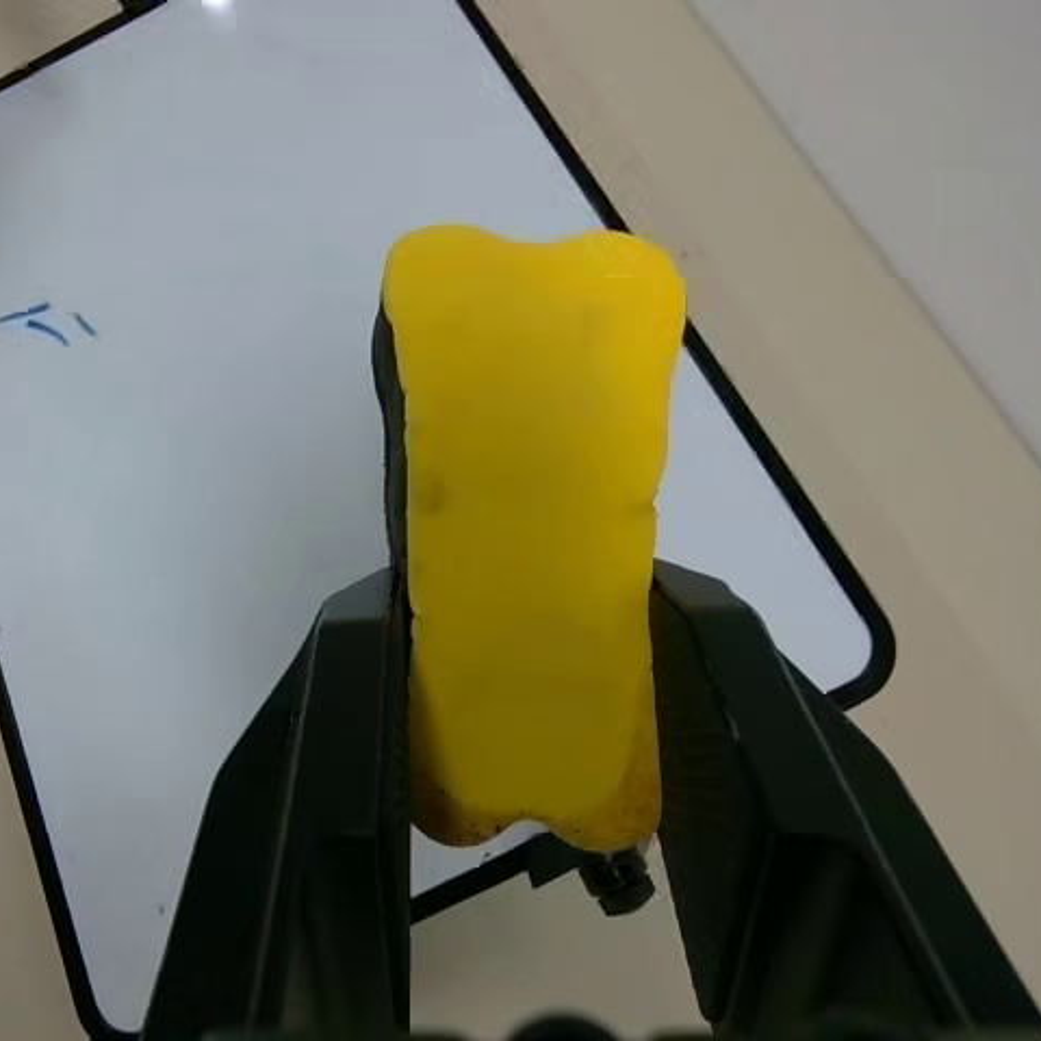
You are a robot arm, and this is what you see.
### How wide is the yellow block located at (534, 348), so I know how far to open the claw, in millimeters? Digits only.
25

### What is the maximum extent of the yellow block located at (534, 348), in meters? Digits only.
0.059

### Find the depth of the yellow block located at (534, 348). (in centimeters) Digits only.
9.0

